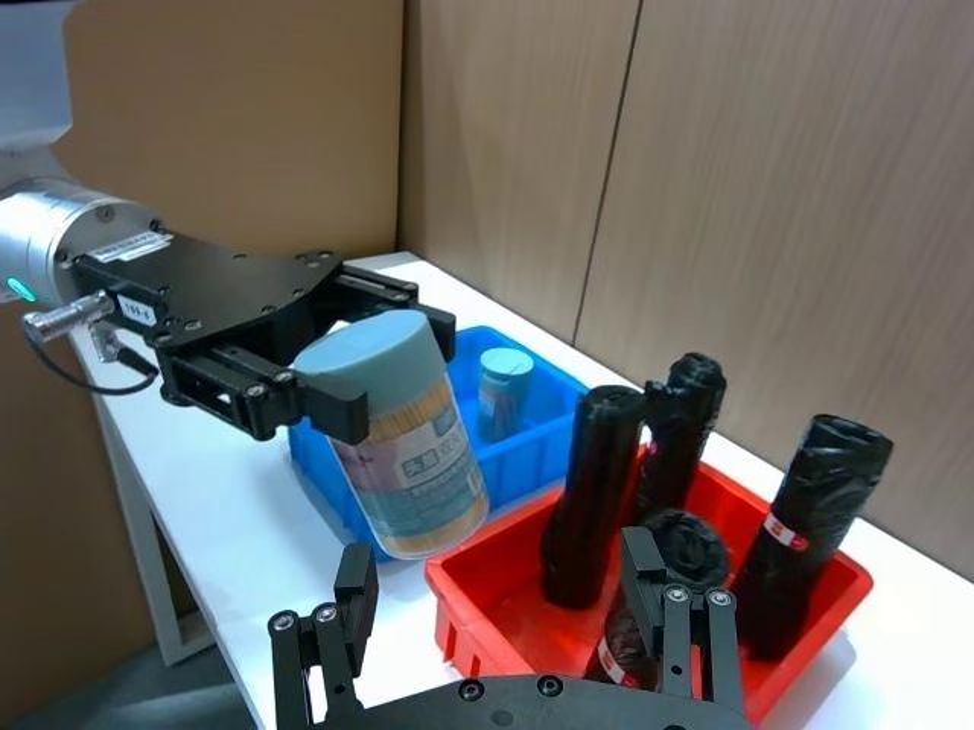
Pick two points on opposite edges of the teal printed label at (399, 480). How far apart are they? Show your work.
Real span ≈ 4.2 cm
Edge pixels: (358, 496), (471, 455)
Apparent span = √((471 − 358)² + (496 − 455)²) = 120 px
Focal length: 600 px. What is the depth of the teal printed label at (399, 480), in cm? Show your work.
Depth = focal length × real span ÷ apparent span = 600 × 4.2 ÷ 120 = 21.0 cm
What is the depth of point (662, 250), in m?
0.628
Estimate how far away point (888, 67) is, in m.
0.441
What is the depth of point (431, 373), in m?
0.202
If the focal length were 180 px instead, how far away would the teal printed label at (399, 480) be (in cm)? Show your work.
Depth = focal length × real span ÷ apparent span = 180 × 4.2 ÷ 120 = 6.3 cm
